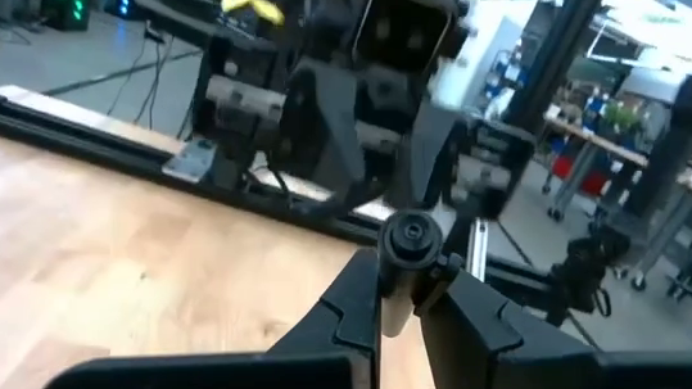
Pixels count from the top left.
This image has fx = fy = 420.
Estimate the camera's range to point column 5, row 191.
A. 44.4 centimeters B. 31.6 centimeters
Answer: A
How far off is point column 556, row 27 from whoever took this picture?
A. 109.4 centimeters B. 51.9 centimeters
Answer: B
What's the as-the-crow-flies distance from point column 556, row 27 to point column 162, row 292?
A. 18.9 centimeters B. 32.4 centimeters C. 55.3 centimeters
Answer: C
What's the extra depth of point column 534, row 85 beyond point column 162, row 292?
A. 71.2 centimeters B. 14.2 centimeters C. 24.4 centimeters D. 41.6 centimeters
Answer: B
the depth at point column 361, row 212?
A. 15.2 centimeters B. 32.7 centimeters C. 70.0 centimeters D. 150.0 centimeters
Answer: C
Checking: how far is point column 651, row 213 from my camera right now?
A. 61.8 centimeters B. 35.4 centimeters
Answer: A
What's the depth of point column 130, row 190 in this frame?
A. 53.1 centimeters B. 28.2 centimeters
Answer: A
